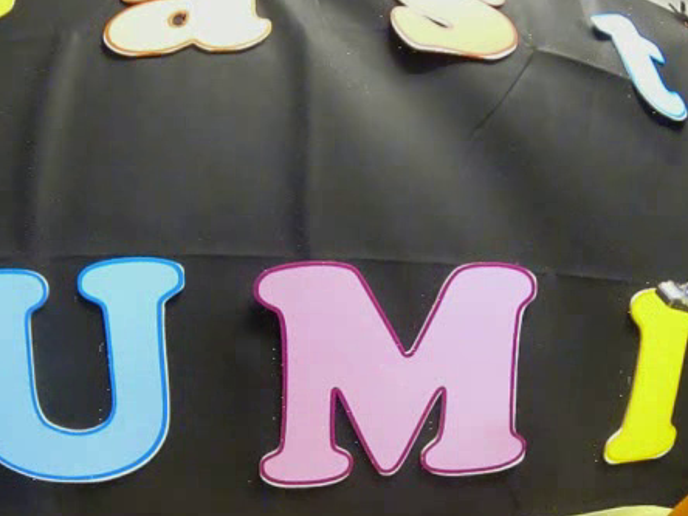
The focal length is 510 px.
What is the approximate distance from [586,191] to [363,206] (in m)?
0.340

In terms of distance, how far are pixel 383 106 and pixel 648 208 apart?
0.430 metres

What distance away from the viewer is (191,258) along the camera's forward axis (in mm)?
549

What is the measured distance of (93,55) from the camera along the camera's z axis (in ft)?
1.968

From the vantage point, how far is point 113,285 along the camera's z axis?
521 millimetres

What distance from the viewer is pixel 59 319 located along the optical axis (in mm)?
505

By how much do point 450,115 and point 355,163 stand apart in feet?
0.547

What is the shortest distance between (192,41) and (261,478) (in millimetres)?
674

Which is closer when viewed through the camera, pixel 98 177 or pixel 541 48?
pixel 98 177

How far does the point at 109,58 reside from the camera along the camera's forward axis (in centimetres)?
60.2

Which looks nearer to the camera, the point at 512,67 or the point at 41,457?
the point at 41,457

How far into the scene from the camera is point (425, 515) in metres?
0.562

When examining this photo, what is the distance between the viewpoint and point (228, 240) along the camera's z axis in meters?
0.561

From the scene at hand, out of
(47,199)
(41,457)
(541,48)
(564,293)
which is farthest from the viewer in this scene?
(541,48)

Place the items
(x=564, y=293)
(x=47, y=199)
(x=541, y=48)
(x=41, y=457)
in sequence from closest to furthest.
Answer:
(x=41, y=457) → (x=47, y=199) → (x=564, y=293) → (x=541, y=48)

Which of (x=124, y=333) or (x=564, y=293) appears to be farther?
(x=564, y=293)

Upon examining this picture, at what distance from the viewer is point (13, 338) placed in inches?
19.13

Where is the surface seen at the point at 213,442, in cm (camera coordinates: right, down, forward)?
(-15.0, 24.0, 51.9)

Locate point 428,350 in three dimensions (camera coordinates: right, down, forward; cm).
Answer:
(10.3, 12.3, 58.0)

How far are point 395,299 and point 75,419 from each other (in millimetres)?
414

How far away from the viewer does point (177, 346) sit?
1.729ft

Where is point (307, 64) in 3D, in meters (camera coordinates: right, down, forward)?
(-0.038, -0.309, 0.642)

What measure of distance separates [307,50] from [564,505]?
0.805m
